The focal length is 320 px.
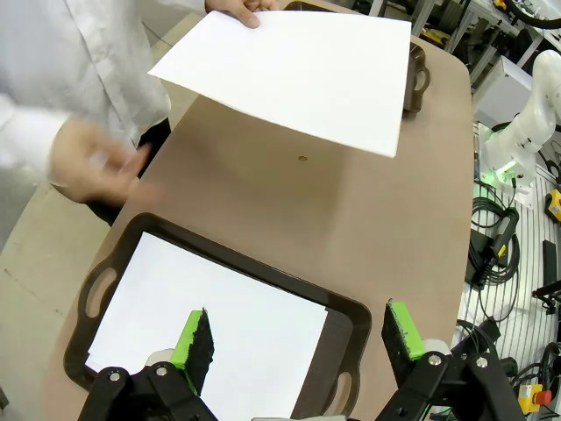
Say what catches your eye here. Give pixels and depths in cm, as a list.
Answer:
- held sheet (294, 74): 30.8 cm

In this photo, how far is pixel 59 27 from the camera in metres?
0.28

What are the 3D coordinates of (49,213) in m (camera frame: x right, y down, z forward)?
(-1.191, -0.052, 1.299)

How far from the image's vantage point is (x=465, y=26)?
1515 millimetres

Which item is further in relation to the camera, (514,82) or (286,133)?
(514,82)

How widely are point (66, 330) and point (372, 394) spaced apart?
0.48 metres

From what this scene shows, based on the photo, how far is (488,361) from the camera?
85mm

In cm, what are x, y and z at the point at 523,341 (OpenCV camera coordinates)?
(63.3, 31.1, 62.2)

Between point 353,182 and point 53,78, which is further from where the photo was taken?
point 353,182

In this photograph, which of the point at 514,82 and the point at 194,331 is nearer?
the point at 194,331

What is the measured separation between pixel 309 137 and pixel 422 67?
15.43 inches

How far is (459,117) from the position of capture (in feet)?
2.19

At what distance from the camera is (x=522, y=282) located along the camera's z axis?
2.265 feet

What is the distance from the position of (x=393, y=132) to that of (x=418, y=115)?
0.46 m

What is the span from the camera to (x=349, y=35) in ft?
1.05

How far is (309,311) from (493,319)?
505 millimetres

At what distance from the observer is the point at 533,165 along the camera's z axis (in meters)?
0.72

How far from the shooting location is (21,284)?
1148mm
